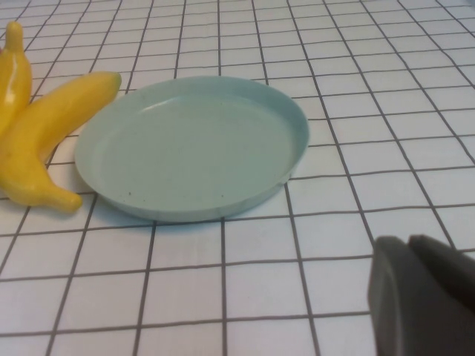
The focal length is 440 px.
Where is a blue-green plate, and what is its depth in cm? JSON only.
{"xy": [188, 144], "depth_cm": 37.5}
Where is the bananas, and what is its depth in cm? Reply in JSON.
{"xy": [53, 125], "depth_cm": 36.2}
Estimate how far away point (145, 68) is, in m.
0.486
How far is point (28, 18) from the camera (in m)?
0.592
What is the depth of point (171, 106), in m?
0.421
